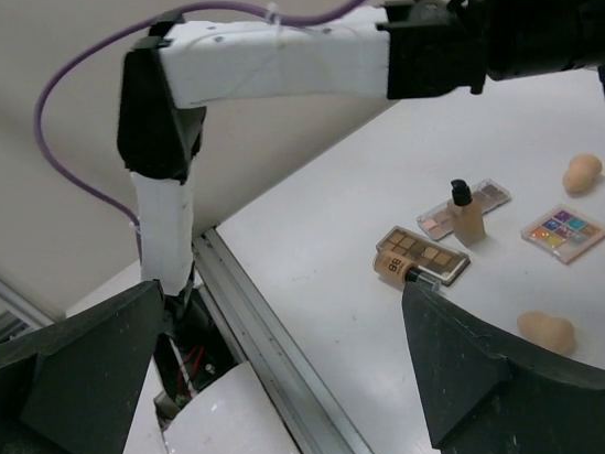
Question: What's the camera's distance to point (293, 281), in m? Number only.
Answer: 0.680

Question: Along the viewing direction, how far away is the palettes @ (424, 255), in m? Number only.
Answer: 0.608

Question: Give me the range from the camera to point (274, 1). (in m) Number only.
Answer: 0.795

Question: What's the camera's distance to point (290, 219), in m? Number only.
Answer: 0.797

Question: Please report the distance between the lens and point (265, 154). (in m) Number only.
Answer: 0.919

